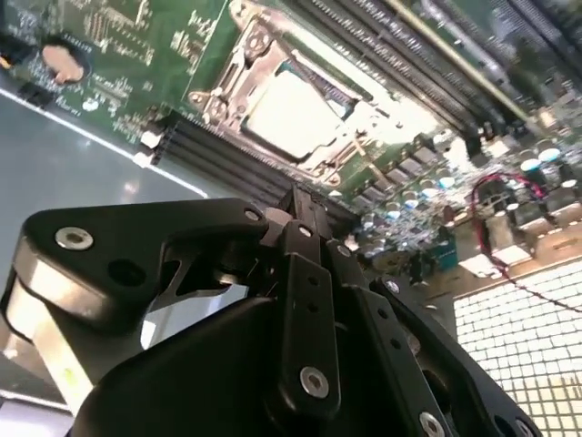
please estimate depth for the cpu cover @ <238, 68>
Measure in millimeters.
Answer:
171
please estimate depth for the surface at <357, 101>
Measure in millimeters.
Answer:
176
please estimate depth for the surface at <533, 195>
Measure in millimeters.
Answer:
195
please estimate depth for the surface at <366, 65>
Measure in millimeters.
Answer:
163
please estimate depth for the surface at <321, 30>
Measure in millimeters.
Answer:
153
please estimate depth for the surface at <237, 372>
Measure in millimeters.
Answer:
66
